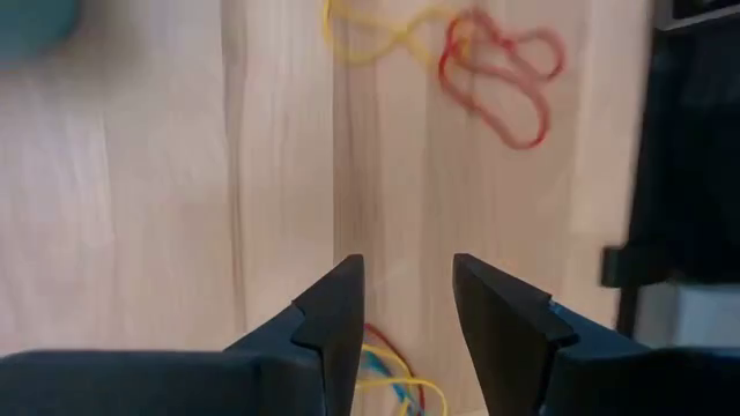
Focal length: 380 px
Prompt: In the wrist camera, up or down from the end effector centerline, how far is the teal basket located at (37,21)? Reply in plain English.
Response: In the eye-in-hand camera, the up/down gap between the gripper's aim and the teal basket located at (37,21) is 0.073 metres up.

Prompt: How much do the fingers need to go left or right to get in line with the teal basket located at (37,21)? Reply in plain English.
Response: To line the gripper up with the teal basket located at (37,21), it needs to move 0.122 metres to the left.

